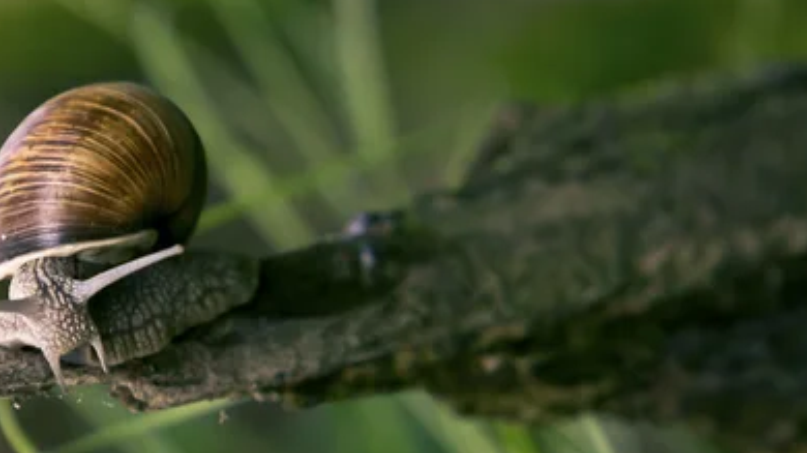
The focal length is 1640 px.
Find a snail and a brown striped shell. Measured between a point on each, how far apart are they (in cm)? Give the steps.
Snail: pixel (100, 230), depth ≈ 24.5 cm
Brown striped shell: pixel (94, 178), depth ≈ 24.2 cm
Gap in the image plane ≈ 0.7 cm
Depth gap = 24.5 − 24.2 = 0.3 cm
Distance = √(gap in the image plane² + depth gap²) = √(0.7² + 0.3²) = 0.8 cm
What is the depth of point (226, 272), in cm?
23.8
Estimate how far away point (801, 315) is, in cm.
24.5
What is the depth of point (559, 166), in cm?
25.0
